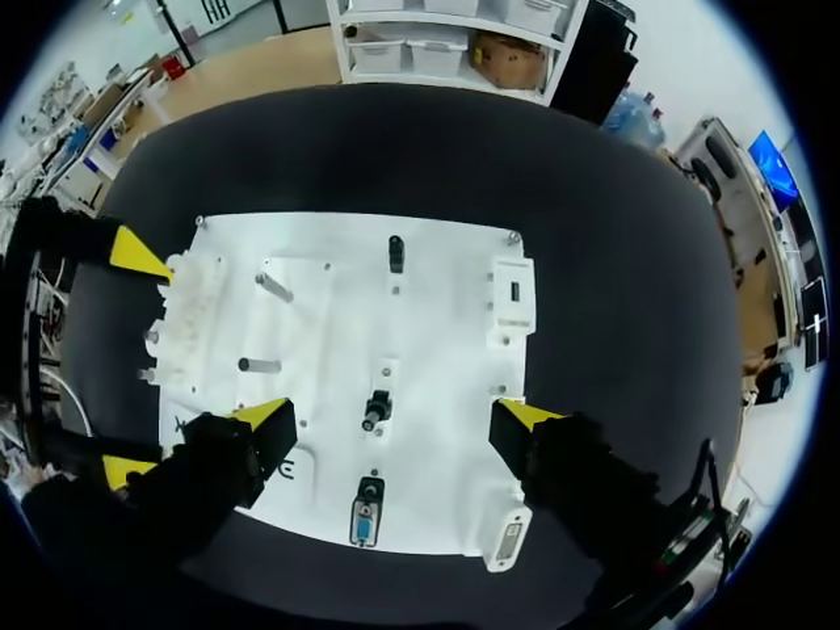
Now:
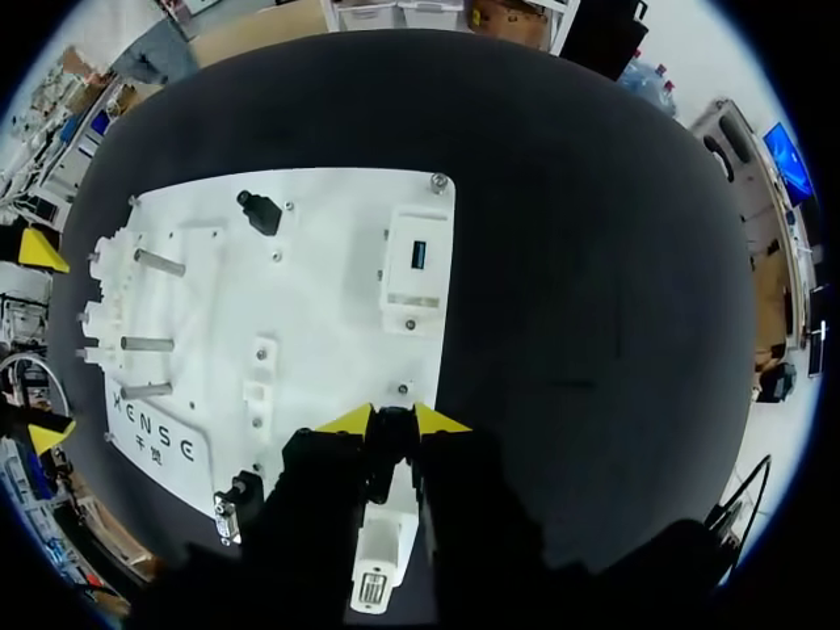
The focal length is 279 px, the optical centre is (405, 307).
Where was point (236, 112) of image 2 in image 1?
[311, 151]
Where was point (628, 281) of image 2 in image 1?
[636, 303]
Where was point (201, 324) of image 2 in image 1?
[312, 348]
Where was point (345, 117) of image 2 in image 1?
[426, 173]
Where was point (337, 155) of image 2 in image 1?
[427, 208]
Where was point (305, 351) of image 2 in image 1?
[425, 365]
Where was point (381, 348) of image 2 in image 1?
[485, 359]
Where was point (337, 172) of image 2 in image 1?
[434, 224]
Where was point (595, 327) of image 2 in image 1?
[616, 337]
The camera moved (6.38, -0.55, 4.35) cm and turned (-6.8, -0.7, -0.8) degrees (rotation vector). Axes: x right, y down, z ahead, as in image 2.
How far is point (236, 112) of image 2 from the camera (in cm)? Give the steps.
In image 1: (311, 151)
Lens distortion: too large to triangulate
Depth by eye ≈ 16.8 cm
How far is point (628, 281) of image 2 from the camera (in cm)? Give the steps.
In image 1: (636, 303)
Lens distortion: too large to triangulate
Depth by eye ≈ 13.4 cm
